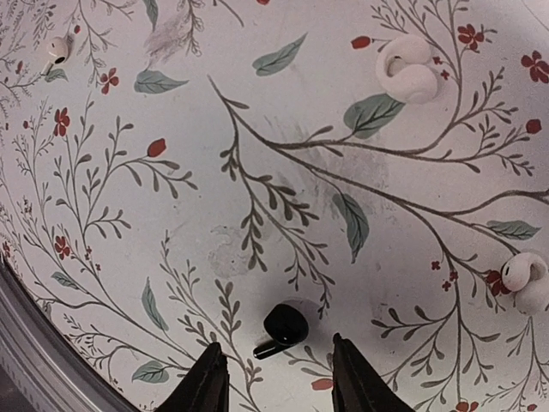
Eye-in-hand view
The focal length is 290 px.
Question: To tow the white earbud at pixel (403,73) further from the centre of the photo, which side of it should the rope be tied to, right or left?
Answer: right

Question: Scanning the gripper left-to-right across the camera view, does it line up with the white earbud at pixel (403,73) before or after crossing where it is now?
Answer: after

